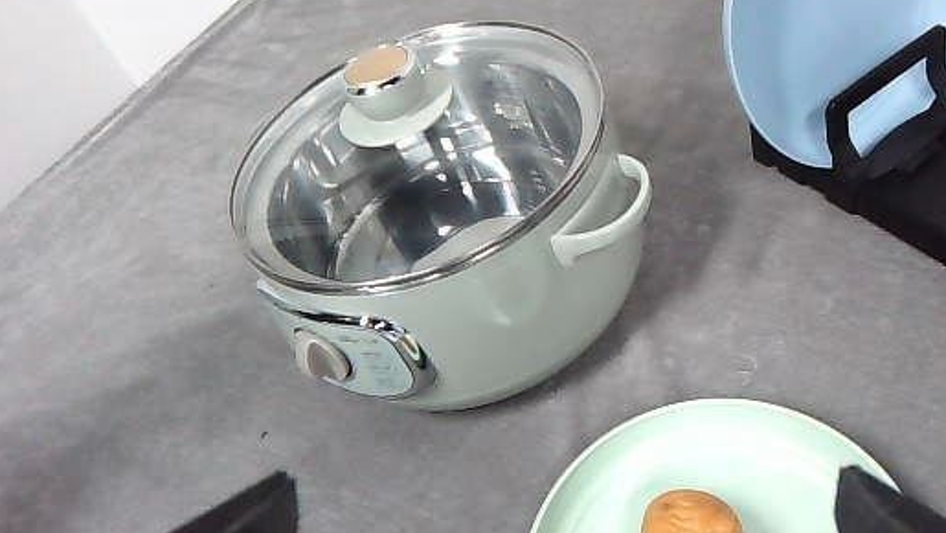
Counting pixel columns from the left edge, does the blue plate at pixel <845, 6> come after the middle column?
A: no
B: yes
B

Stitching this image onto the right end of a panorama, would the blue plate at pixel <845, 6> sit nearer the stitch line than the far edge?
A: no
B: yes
A

